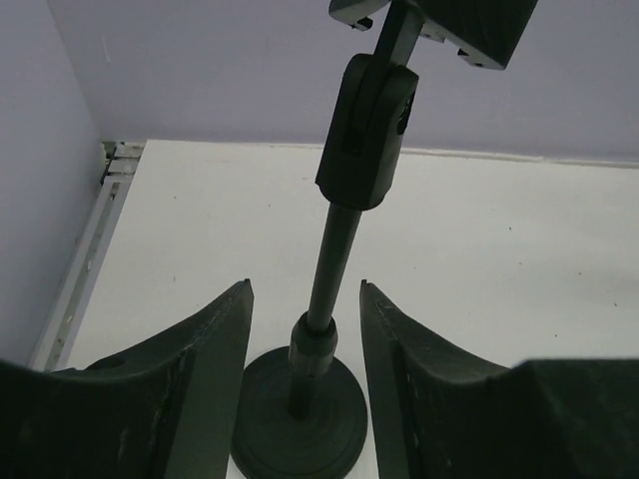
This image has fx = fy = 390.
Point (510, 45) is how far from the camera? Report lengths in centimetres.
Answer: 9.4 centimetres
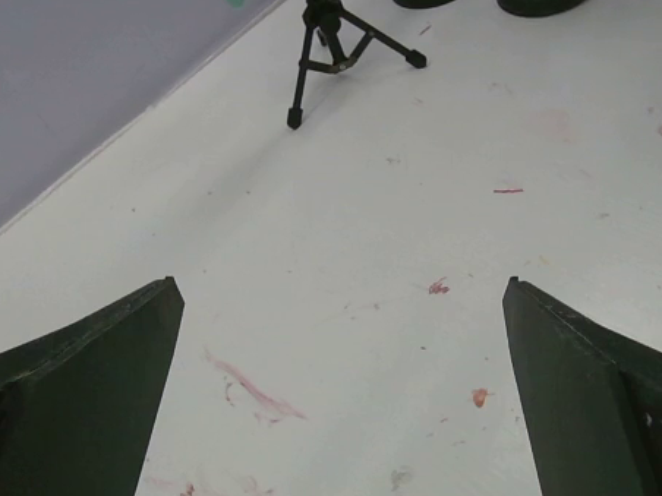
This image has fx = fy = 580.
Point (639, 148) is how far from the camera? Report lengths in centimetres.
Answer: 45.5 centimetres
